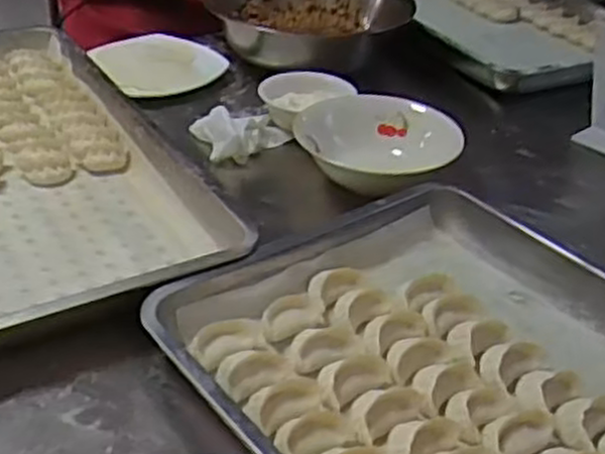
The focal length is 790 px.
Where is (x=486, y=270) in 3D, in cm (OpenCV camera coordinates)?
(16.3, 3.9, 70.5)

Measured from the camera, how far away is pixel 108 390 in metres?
0.571

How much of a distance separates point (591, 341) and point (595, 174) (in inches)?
12.58

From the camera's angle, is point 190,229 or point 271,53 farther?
point 271,53

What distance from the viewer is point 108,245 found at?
2.314ft

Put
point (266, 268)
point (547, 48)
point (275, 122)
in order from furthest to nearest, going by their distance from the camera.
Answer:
point (547, 48) > point (275, 122) > point (266, 268)

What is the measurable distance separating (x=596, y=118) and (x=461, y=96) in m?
0.187

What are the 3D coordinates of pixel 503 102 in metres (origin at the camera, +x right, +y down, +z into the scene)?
(0.256, -0.158, 1.011)

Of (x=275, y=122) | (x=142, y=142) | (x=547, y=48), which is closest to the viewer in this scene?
(x=142, y=142)

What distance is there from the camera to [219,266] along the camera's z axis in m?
0.627

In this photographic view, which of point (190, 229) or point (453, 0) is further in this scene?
point (453, 0)

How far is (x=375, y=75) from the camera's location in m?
1.071

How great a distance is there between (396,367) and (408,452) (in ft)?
0.319

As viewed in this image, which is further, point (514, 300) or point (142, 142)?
point (142, 142)

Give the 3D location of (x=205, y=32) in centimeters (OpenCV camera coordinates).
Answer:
(-14.6, -29.1, 119.2)

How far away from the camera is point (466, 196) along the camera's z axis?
0.718 m

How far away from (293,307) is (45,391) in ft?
0.633

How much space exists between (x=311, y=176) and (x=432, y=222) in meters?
0.157

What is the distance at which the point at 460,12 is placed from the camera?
130.8 cm

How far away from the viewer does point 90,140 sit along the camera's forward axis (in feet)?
2.682

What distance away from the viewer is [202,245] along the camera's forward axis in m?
0.695

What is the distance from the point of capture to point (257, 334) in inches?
23.71

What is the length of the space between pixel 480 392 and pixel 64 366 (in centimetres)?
30.3
